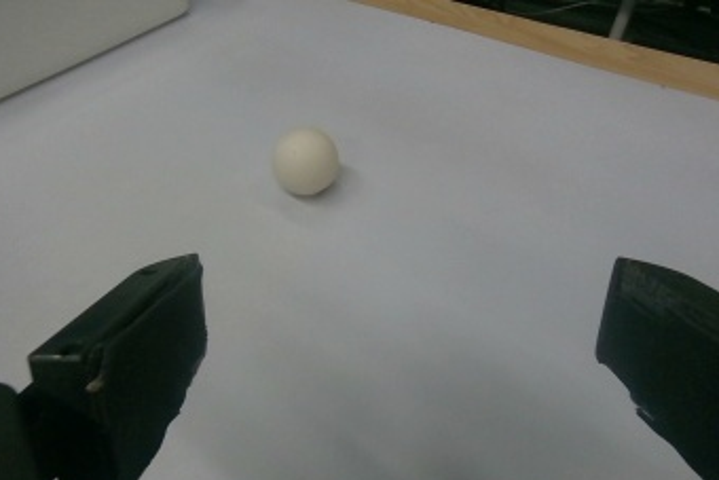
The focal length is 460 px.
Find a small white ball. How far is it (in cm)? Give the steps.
Pixel: (307, 157)
Endpoints: (306, 130), (306, 195)
Size in the image = 195 - 130 = 65 px
True size ≈ 3.7 cm
Depth = focal length · true size / size in the image = 460 · 3.7 / 65 = 26.2 cm
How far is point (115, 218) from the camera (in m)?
0.281
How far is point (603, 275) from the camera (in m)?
0.239
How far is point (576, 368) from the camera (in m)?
0.207
